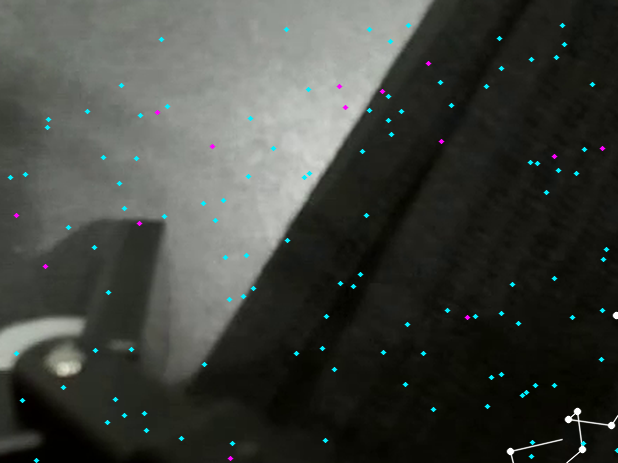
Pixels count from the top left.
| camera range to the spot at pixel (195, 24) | 16.5 cm. |
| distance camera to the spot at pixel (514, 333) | 17.4 cm. |
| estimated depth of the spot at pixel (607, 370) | 18.1 cm. |
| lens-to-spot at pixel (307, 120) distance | 17.1 cm. |
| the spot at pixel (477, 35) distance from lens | 17.3 cm. |
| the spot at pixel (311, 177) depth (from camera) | 17.1 cm. |
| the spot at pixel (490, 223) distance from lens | 17.3 cm. |
